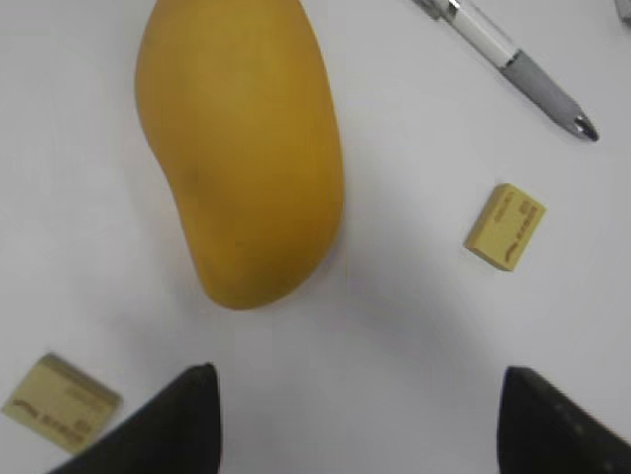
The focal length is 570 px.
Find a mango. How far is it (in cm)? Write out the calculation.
Pixel: (234, 99)
Edges: (158, 163), (337, 125)
Span in the image = √((337 − 158)² + (163 − 125)²) = 183 px
Actual span ≈ 6.0 cm
Distance = focal length × actual span / span in the image = 570 × 6.0 / 183 = 18.7 cm
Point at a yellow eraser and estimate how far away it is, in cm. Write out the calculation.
Pixel: (512, 214)
Edges: (487, 260), (524, 193)
Span in the image = √((524 − 487)² + (260 − 193)²) = 77 px
Actual span ≈ 3.2 cm
Distance = focal length × actual span / span in the image = 570 × 3.2 / 77 = 23.7 cm
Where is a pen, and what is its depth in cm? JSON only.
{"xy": [466, 23], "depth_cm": 23.7}
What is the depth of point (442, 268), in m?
0.243
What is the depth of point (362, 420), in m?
0.238
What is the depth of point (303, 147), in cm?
18.0
